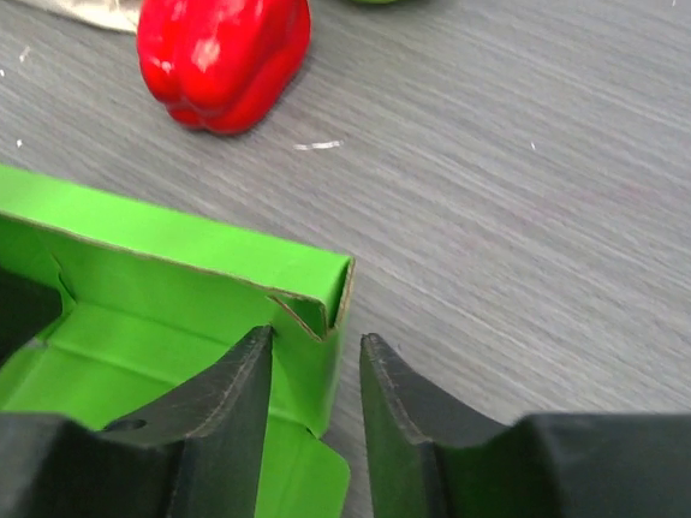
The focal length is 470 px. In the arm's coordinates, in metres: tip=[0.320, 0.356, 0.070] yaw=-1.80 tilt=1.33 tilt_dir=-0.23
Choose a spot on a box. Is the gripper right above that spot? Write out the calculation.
Box: at (161, 287)
Going straight down, the gripper lands at: (313, 341)
Error right in the picture ≈ -0.055 m
Error up in the picture ≈ 0.024 m
Picture right, in the arm's axes = (cos(yaw), sin(yaw)) = (cos(-1.80), sin(-1.80)) = (-0.227, -0.974)
Picture up, in the arm's axes = (-sin(yaw), cos(yaw)) = (0.974, -0.227)
Move = error right * picture right + error up * picture up = -0.055 * (-0.227, -0.974) + 0.024 * (0.974, -0.227) = (0.036, 0.048) m
Goal = tip + move = (0.320, 0.356) + (0.036, 0.048) = (0.356, 0.404) m
Length of the move = sqrt(0.036^2 + 0.048^2) = 0.060 m
Lined up (within 0.02 m)? 0.060 >= 0.02, so no
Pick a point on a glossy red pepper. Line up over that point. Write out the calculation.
Glossy red pepper: at (220, 57)
Going straight down, the gripper lands at: (313, 341)
Error right in the picture ≈ -0.042 m
Error up in the picture ≈ 0.130 m
Picture right, in the arm's axes = (cos(yaw), sin(yaw)) = (cos(-1.80), sin(-1.80)) = (-0.227, -0.974)
Picture up, in the arm's axes = (-sin(yaw), cos(yaw)) = (0.974, -0.227)
Move = error right * picture right + error up * picture up = -0.042 * (-0.227, -0.974) + 0.130 * (0.974, -0.227) = (0.136, 0.011) m
Goal = tip + move = (0.320, 0.356) + (0.136, 0.011) = (0.456, 0.367) m
Length of the move = sqrt(0.136^2 + 0.011^2) = 0.136 m
Already lined up (within 0.02 m)? 0.136 >= 0.02, so no
